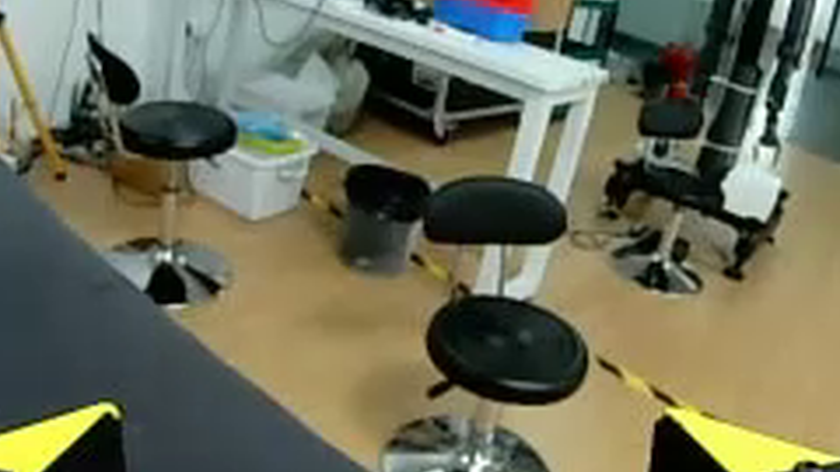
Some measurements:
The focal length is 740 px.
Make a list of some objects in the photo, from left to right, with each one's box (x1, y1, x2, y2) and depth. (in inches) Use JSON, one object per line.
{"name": "white storage bin", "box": [189, 143, 312, 220], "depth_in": 93.2}
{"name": "black trash can", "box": [340, 164, 430, 276], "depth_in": 86.5}

